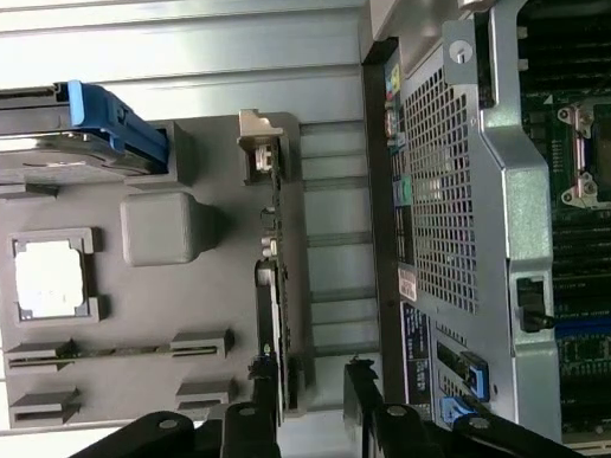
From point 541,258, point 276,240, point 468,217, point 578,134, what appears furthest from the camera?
point 578,134

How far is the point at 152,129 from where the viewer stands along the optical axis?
251 mm

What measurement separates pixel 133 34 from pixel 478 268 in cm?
27.6

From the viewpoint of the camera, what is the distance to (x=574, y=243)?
0.32m

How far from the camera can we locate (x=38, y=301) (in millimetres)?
300

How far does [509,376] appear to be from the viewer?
0.567ft

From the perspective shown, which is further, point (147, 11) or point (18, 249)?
point (147, 11)

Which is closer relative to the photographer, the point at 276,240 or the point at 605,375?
the point at 276,240

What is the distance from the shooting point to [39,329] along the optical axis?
1.024 ft

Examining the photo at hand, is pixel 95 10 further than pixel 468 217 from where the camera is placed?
Yes

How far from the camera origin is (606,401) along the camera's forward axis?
0.33m

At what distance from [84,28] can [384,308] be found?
28.5cm

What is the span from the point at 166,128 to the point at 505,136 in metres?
0.19

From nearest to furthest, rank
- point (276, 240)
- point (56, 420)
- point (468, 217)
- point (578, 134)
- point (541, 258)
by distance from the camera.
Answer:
point (541, 258) < point (468, 217) < point (276, 240) < point (56, 420) < point (578, 134)

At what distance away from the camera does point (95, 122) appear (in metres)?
0.17

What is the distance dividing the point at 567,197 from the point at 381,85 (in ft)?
0.48

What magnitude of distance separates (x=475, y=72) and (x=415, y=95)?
0.262ft

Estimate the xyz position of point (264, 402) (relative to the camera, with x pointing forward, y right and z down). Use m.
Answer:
(0.114, -0.010, 0.043)

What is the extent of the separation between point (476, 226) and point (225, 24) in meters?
0.23

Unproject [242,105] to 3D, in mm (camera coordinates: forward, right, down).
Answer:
(326, -45, -86)

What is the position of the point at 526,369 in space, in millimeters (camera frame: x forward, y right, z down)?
(169, 80, 51)

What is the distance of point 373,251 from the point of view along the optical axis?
32.2 cm

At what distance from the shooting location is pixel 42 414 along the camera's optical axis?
0.30m
